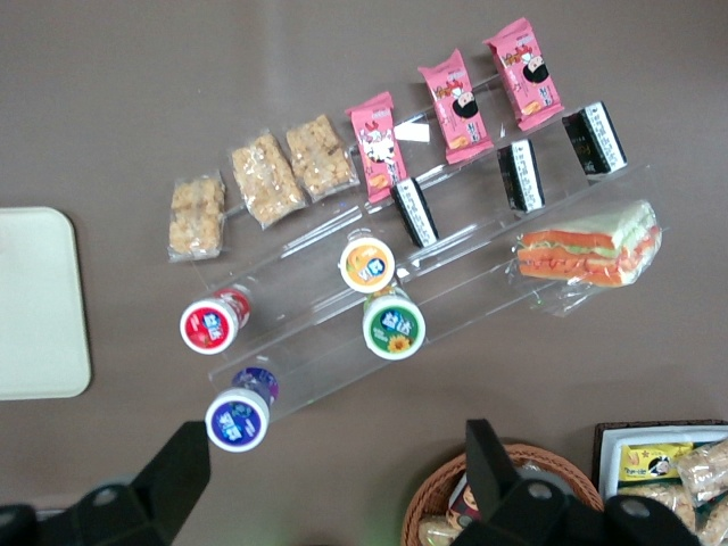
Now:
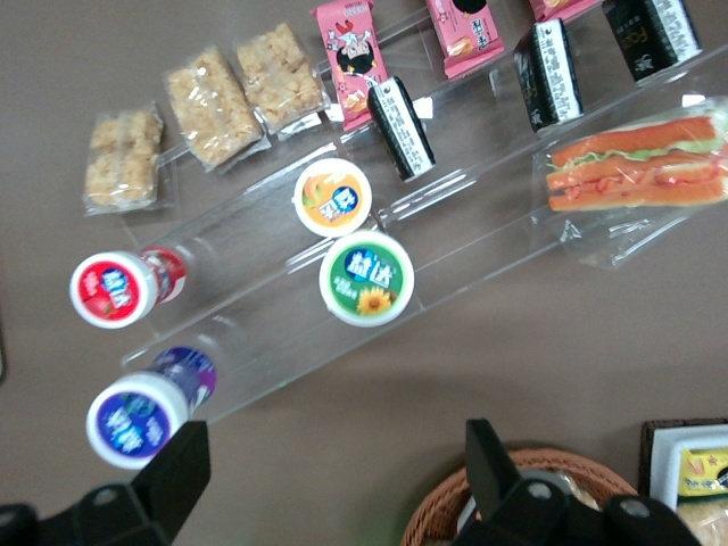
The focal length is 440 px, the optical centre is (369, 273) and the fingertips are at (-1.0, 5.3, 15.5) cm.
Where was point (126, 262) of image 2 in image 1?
[219, 307]
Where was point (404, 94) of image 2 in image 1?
[417, 190]
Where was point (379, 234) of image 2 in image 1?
[402, 299]
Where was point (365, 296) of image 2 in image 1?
[393, 340]
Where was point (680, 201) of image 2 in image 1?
[598, 283]
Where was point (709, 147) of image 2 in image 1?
[612, 254]
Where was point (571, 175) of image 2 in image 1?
[533, 254]
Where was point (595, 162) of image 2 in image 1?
[548, 248]
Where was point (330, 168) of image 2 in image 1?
[366, 245]
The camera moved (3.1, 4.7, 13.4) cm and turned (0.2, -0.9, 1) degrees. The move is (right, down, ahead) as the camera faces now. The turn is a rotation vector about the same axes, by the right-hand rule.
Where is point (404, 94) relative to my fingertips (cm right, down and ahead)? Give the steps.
Match in image 1: (417, 190)
Lens distortion: small
Without the rotation = (417, 190) rotated by (-0.2, 0.9, -1) degrees = (423, 191)
Shift in y = 191 - 94 = 97 px
Pixels from centre = 191 - 273 = -82 px
Depth = (focal length * move down - pixels from centre * move ahead) / shift = (440 * 4.7 - (-82) * 13.4) / 97 = (2068 - (-1098.8)) / 97 = 3166.8 / 97 = 32.6 cm
Right of the camera = (x - centre x) * depth / focal length = (404 - 369) * 32.6 / 440 = 2.6 cm
Down from the camera = (y - centre y) * depth / focal length = (94 - 273) * 32.6 / 440 = -13.3 cm
Offset = (right, down, depth) - fingertips = (2.6, -13.3, 32.6) - (-1.0, 5.3, 15.5) = (3.6, -18.6, 17.1) cm
Between the fingers? no
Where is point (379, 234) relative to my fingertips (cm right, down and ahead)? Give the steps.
Match in image 1: (402, 299)
Lens distortion: small
Without the rotation = (402, 299) rotated by (-0.2, 0.9, -1) degrees = (409, 300)
Shift in y = 300 - 234 = 66 px
Pixels from centre = 300 - 273 = 27 px
Depth = (focal length * move down - pixels from centre * move ahead) / shift = (440 * 4.7 - 27 * 13.4) / 66 = (2068 - 361.8) / 66 = 1706.2 / 66 = 25.9 cm
Right of the camera = (x - centre x) * depth / focal length = (379 - 369) * 25.9 / 440 = 0.6 cm
Down from the camera = (y - centre y) * depth / focal length = (234 - 273) * 25.9 / 440 = -2.3 cm
Offset = (right, down, depth) - fingertips = (0.6, -2.3, 25.9) - (-1.0, 5.3, 15.5) = (1.6, -7.6, 10.4) cm
Between the fingers? no
